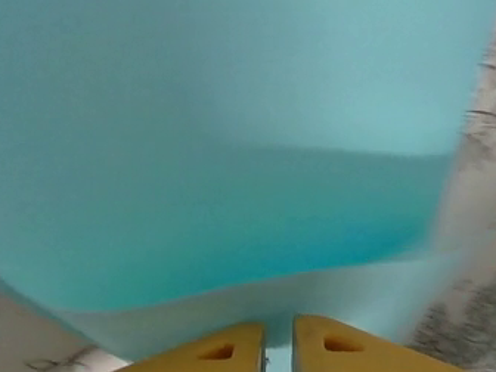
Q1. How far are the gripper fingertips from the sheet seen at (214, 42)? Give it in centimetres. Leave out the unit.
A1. 4.9

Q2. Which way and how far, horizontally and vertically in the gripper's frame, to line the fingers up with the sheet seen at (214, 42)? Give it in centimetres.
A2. 0.9 to the left; 4.7 up

